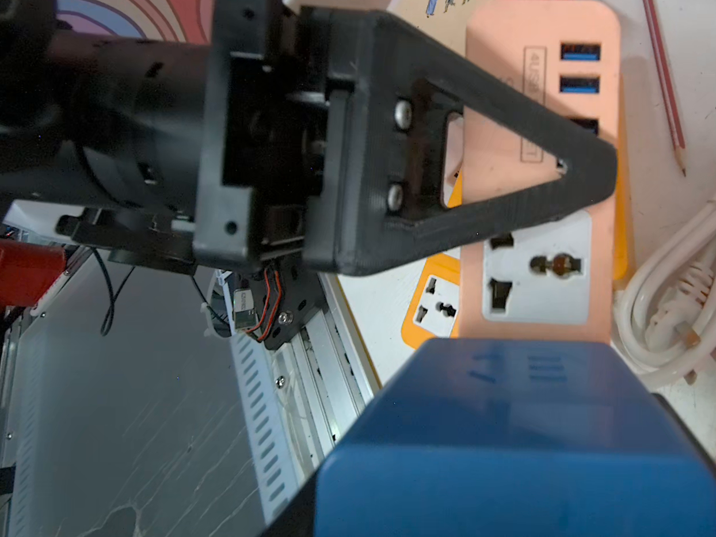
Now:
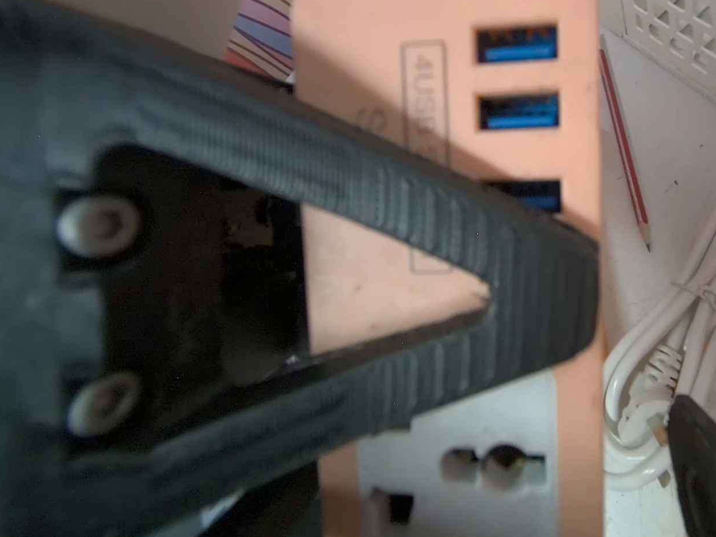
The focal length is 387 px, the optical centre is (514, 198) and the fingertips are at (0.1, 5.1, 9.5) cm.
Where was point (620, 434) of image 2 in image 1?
[647, 340]
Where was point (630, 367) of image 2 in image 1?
[660, 280]
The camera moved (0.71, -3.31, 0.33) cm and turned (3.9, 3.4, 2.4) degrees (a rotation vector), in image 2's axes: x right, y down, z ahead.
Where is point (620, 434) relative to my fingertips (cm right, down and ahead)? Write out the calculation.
Match in image 1: (647, 340)
Lens distortion: small, but non-square pixels can throw off triangulation
Estimated depth ≈ 19.8 cm
Right of the camera ≈ 5.4 cm
Down from the camera ≈ 11.3 cm
Offset = (right, down, depth) - fingertips = (5.4, 11.3, 19.8) - (0.1, 5.1, 9.5) = (5.3, 6.2, 10.3) cm
Is that point where the fingertips would close? no
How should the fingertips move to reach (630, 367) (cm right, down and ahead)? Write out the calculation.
Match in image 1: (660, 280)
Lens distortion: small, but non-square pixels can throw off triangulation
Estimated depth ≈ 21.4 cm
Right of the camera ≈ 6.4 cm
Down from the camera ≈ 8.7 cm
Offset = (right, down, depth) - fingertips = (6.4, 8.7, 21.4) - (0.1, 5.1, 9.5) = (6.3, 3.6, 11.9) cm
Is that point where the fingertips would close? no
